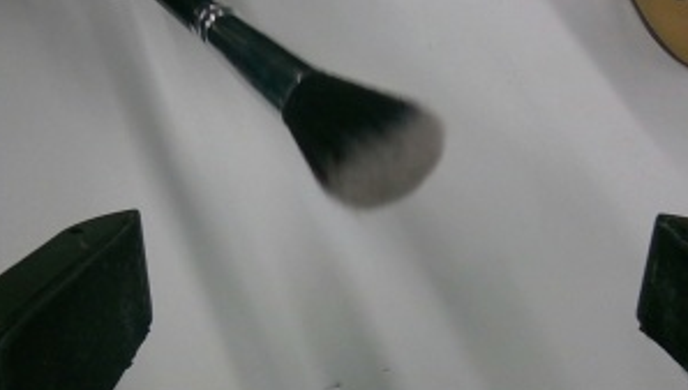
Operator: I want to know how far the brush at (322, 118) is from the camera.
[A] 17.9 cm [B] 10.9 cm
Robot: B
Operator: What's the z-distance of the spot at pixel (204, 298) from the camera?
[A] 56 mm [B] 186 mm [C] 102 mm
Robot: B
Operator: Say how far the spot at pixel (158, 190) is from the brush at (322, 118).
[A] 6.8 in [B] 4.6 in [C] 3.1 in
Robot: B
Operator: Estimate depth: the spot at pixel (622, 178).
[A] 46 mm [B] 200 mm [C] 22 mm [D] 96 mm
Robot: B
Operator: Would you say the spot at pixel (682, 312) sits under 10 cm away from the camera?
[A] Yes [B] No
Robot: A
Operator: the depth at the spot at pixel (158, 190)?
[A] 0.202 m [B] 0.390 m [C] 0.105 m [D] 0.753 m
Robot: A
